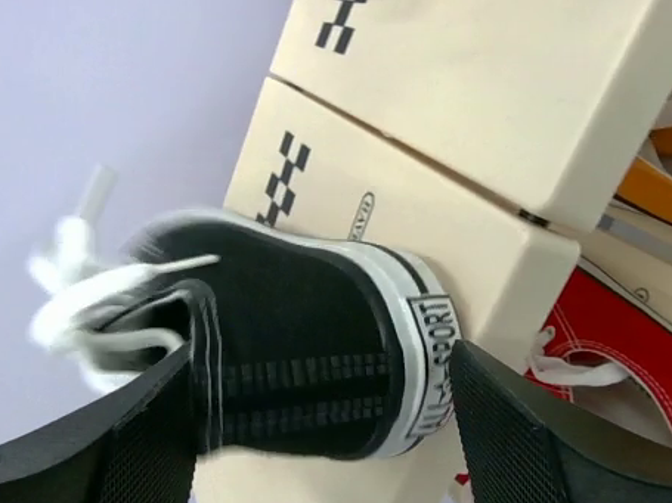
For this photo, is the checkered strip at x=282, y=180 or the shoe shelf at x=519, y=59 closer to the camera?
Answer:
shoe shelf
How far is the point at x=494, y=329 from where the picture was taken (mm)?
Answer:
164
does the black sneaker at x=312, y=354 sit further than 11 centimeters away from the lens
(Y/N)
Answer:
Y
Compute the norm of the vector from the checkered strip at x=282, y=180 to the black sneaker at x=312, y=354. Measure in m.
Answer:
0.184
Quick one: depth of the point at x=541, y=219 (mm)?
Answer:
162
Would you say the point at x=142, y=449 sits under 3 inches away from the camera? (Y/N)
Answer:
N
